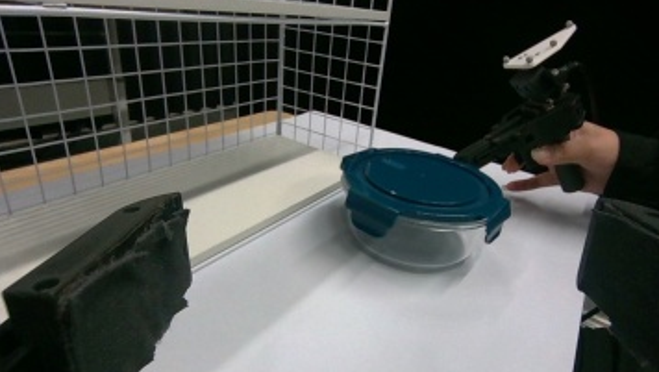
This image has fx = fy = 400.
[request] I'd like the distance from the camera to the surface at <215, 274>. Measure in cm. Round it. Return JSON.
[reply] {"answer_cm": 32}
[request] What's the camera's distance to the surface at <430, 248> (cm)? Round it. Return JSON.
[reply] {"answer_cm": 35}
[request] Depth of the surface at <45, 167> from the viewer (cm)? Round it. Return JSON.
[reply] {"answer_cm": 44}
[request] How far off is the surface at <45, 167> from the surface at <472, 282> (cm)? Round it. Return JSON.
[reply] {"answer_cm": 46}
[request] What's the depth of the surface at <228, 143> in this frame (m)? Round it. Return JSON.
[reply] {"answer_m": 0.57}
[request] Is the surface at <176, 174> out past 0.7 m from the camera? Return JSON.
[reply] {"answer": false}
